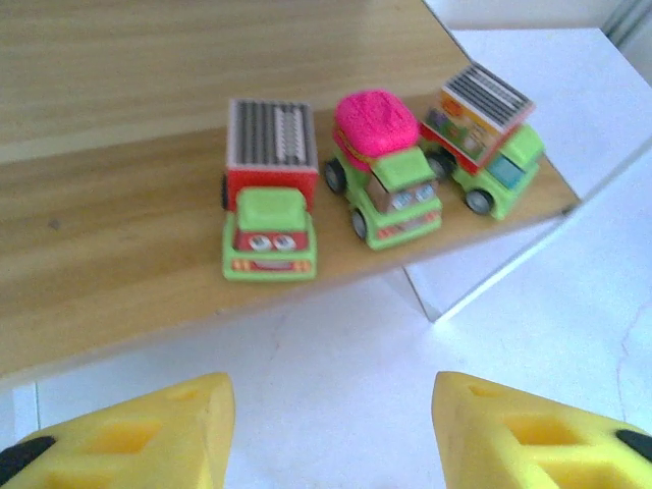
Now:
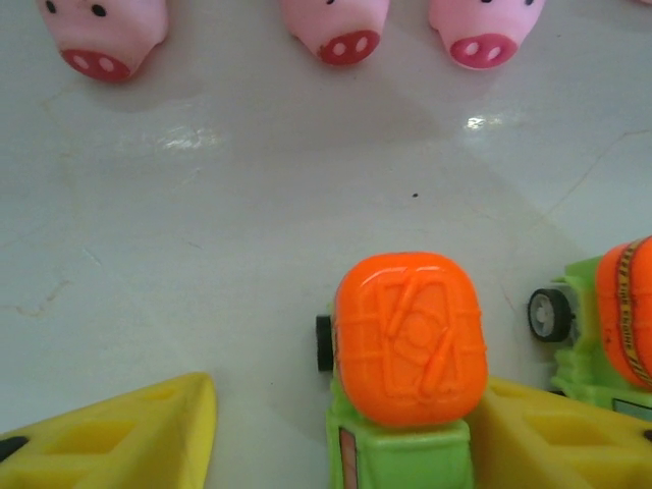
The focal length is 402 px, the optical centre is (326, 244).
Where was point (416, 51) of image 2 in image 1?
out of view
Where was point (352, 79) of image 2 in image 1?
out of view
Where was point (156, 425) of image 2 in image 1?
on the gripper
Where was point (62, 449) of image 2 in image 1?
on the gripper
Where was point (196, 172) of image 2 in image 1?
out of view
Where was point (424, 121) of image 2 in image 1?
out of view
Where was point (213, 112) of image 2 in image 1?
out of view
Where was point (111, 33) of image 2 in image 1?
out of view
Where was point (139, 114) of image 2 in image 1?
out of view
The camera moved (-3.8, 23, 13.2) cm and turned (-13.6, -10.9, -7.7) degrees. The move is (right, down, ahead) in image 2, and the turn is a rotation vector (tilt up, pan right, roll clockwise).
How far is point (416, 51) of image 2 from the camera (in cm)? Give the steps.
In image 1: out of view, so can't triangulate
Estimated depth ≈ 12.1 cm
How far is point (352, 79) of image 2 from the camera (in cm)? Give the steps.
In image 1: out of view, so can't triangulate
Estimated depth ≈ 11.8 cm
